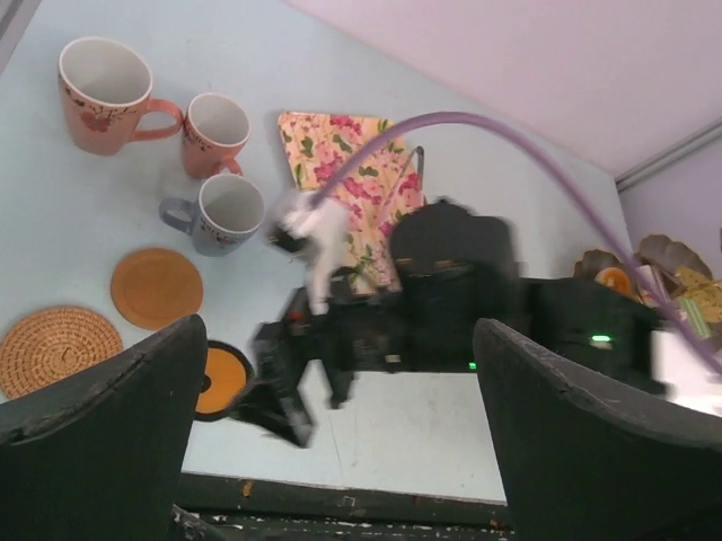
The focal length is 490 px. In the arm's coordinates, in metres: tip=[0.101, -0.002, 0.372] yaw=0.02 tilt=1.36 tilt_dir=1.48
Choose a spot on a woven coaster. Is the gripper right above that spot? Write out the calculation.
Woven coaster: pixel (63, 338)
Where the gripper would land: (155, 445)
Gap right in the picture ≈ -0.094 m
Gap up in the picture ≈ 0.086 m
Picture right, in the arm's axes = (cos(yaw), sin(yaw)) = (cos(0.02), sin(0.02)) = (1.000, 0.020)
Picture up, in the arm's axes = (-sin(yaw), cos(yaw)) = (-0.020, 1.000)
Move = gap right × picture right + gap up × picture up = -0.094 × (1.000, 0.020) + 0.086 × (-0.020, 1.000) = (-0.096, 0.084) m
Target = tip + move = (0.101, -0.002) + (-0.096, 0.084) = (0.005, 0.082) m
Distance to move = √((-0.096)² + 0.084²) = 0.128 m
Lined up (within 0.02 m)? 0.128 ≥ 0.02, so no
